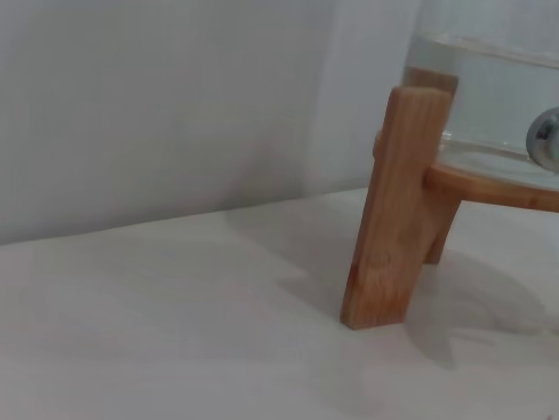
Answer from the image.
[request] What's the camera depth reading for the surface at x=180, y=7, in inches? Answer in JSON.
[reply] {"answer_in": 18.9}
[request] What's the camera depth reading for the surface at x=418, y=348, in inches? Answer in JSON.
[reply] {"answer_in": 16.1}
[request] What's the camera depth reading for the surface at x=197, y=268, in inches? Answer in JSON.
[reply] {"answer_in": 18.0}
